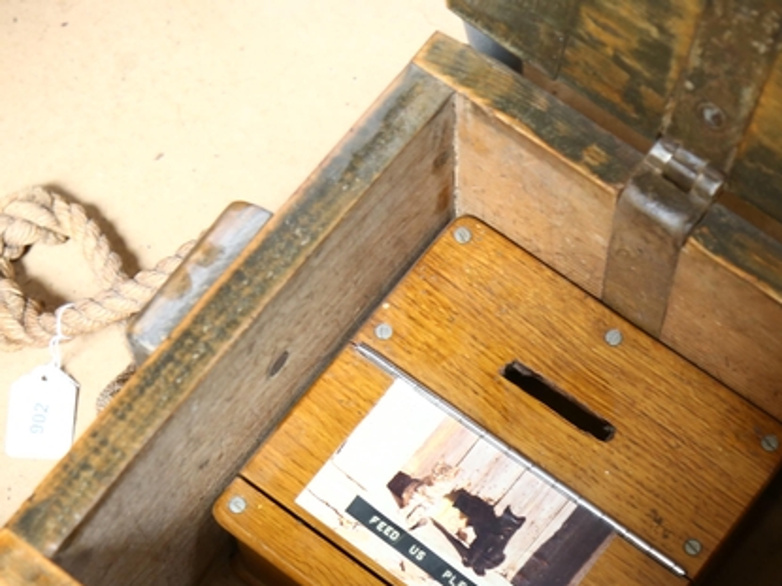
depth of the metal bracket seen at x=654, y=230 = 89cm
lens-to-coin slot distance = 98cm
distance from camera to the point at x=722, y=400 = 95cm
